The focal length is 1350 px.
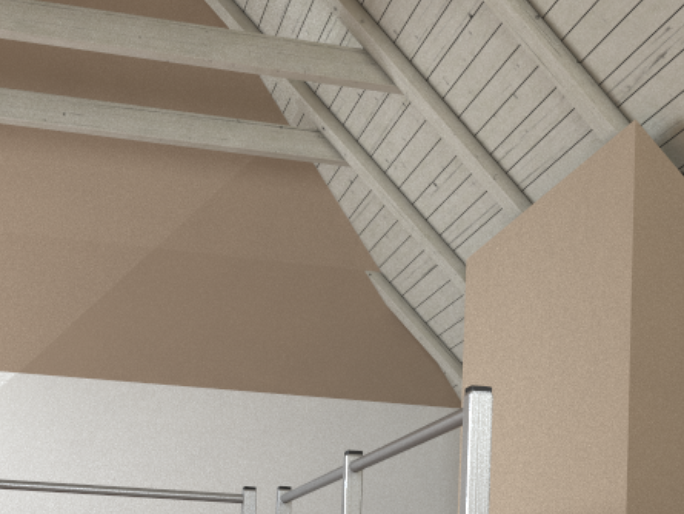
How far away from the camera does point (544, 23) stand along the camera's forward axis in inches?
118

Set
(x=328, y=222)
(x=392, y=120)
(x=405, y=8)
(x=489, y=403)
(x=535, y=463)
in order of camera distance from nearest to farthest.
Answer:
(x=489, y=403)
(x=535, y=463)
(x=405, y=8)
(x=392, y=120)
(x=328, y=222)

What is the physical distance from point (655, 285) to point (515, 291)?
72cm

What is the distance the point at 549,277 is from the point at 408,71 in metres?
0.69

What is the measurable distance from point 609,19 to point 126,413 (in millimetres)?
2470

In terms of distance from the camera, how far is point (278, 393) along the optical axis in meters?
4.80

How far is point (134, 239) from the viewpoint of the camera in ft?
14.8

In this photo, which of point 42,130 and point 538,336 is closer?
point 538,336

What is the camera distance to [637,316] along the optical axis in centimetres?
273

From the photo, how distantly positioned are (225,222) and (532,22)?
70.4 inches

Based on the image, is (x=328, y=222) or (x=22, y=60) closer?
(x=22, y=60)

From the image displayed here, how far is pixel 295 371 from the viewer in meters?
4.78

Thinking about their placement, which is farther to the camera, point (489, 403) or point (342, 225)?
point (342, 225)

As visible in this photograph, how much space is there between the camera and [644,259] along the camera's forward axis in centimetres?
277

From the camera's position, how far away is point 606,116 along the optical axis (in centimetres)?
297

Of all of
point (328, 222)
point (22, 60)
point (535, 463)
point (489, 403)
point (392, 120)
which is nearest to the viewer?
point (489, 403)

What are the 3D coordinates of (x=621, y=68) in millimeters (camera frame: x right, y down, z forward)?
(578, -382, 2883)

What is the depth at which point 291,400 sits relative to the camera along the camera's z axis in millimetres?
4810

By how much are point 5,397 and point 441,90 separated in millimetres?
1962

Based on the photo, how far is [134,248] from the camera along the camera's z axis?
453 cm

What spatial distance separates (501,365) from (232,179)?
136 cm

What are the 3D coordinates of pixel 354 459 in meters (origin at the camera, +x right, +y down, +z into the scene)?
(0.02, 0.38, 2.56)

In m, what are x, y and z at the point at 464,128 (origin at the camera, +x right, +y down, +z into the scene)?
(0.32, -0.32, 3.56)
